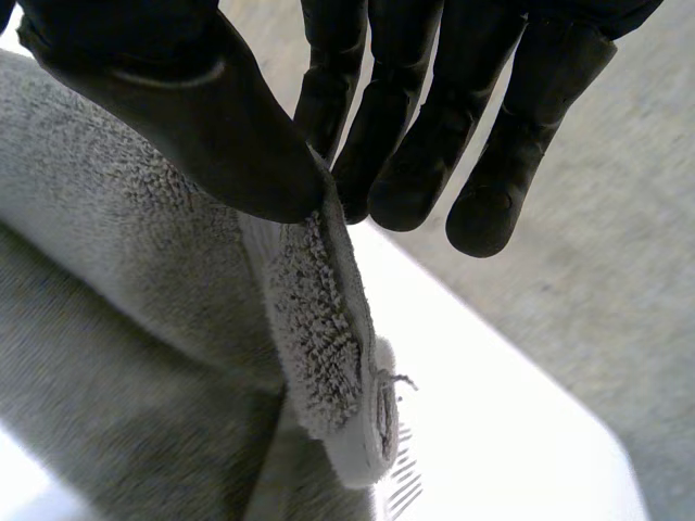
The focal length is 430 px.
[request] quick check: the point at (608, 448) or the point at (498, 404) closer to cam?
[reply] the point at (498, 404)
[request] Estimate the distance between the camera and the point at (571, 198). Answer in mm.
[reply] 626 mm
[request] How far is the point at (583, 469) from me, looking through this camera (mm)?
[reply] 503 mm
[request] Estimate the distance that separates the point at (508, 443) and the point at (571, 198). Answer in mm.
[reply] 374 mm
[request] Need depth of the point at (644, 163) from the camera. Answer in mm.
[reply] 583 mm
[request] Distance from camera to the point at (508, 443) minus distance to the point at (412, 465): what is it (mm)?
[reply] 112 mm
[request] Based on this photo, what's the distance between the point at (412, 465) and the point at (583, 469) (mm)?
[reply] 303 mm
